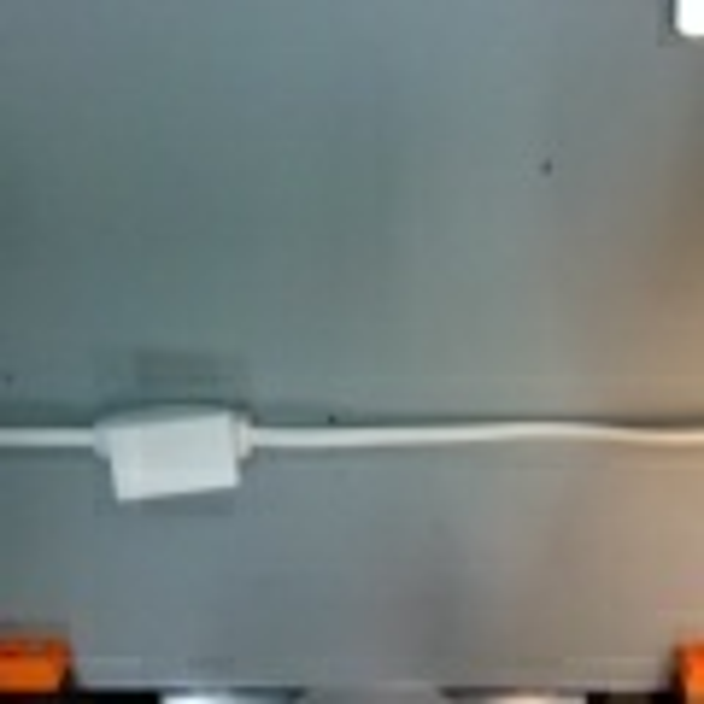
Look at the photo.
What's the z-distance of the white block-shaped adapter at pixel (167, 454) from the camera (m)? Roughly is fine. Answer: 0.33 meters.
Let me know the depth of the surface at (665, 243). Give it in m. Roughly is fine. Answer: Somewhere near 0.32 meters.
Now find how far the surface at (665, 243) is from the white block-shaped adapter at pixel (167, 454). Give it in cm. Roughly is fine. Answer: Around 20 centimeters.
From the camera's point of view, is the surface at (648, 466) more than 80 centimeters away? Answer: no
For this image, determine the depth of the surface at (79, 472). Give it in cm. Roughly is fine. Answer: Close to 36 centimeters.
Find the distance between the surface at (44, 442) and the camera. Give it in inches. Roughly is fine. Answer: Close to 13 inches.
